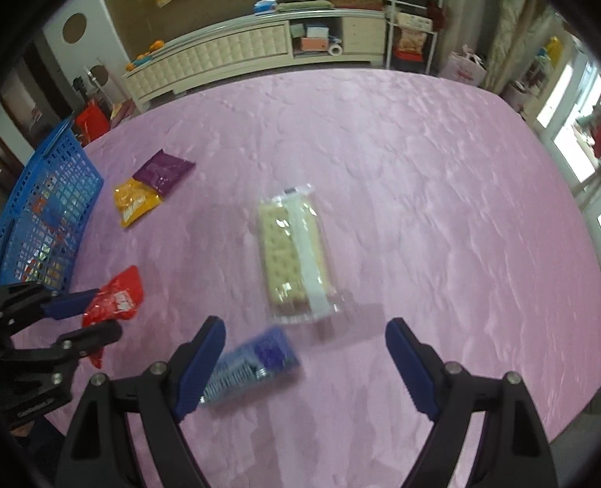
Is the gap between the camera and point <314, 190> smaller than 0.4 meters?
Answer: Yep.
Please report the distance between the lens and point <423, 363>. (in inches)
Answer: Approximately 2.7 inches.
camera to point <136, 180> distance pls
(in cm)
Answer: Approximately 23.7 centimeters.
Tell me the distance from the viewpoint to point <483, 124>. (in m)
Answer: Approximately 0.249 meters.
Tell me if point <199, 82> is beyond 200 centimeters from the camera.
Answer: Nope.
